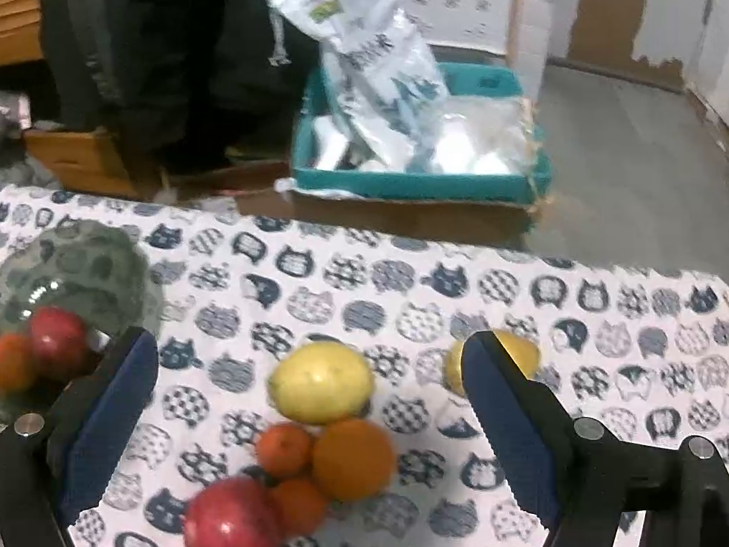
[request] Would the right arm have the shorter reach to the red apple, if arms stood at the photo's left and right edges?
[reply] no
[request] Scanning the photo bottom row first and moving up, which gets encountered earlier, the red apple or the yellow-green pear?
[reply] the red apple
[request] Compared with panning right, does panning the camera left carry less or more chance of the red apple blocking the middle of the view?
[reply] more
